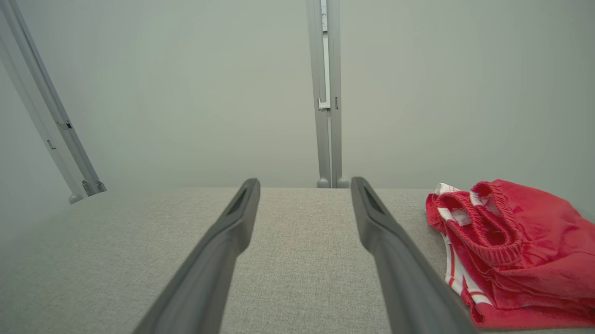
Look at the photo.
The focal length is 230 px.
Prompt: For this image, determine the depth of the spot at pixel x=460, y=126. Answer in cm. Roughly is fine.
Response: Around 61 cm.

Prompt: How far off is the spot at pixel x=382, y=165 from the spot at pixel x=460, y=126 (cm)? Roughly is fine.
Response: They're about 22 cm apart.

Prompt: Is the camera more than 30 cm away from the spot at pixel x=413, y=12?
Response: yes

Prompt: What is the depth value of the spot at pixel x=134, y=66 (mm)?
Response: Looks like 709 mm.

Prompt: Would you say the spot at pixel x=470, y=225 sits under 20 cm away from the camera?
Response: no

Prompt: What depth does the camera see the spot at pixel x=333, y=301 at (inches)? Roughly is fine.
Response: About 9 in from the camera.

